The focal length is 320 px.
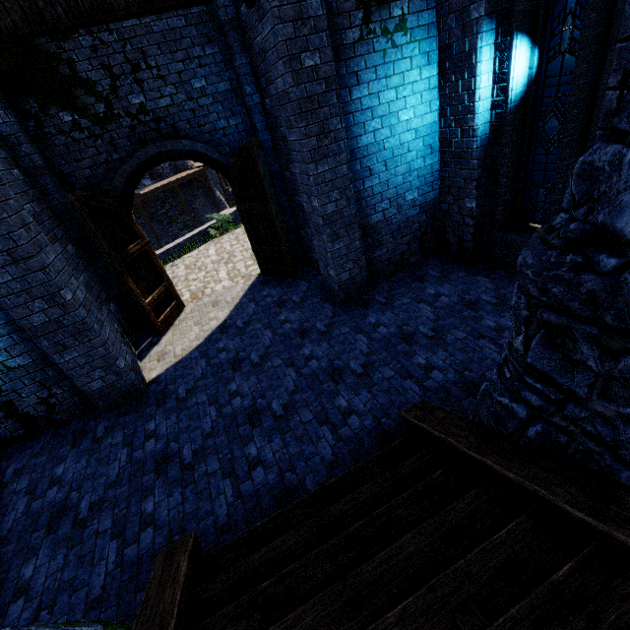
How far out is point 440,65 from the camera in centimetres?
580

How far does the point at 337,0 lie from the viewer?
490 cm

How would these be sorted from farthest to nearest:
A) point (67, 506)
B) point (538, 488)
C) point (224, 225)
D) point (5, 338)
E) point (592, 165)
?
point (224, 225) → point (5, 338) → point (67, 506) → point (538, 488) → point (592, 165)

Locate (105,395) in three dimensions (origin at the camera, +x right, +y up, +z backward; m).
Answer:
(-3.90, -1.50, -5.88)

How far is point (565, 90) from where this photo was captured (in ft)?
15.7

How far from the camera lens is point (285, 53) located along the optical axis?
4699 millimetres

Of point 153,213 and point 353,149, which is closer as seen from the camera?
point 353,149

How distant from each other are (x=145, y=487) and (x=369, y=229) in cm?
617

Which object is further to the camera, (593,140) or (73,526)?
(593,140)

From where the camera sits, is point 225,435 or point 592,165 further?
point 225,435

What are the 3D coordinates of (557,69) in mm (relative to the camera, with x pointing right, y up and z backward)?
(3665, 3710, -4758)

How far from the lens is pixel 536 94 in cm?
513

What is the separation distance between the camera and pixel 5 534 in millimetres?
4430

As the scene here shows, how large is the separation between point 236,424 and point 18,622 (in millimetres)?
3050

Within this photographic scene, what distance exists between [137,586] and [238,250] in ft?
33.4

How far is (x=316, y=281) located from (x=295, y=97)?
427cm

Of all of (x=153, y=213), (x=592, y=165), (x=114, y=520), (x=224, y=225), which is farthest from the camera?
(x=153, y=213)

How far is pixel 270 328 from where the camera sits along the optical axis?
23.3 ft

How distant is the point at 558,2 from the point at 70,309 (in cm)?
853

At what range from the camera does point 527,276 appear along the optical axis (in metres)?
2.04

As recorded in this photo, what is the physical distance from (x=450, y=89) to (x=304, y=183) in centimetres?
317

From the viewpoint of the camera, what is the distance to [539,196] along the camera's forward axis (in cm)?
577

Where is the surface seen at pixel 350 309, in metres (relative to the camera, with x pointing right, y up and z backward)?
(0.79, 0.12, -6.94)
